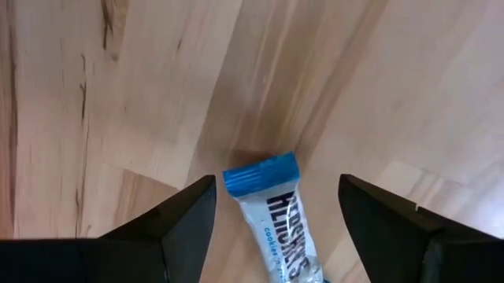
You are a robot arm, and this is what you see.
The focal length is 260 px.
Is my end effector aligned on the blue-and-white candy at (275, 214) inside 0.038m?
yes
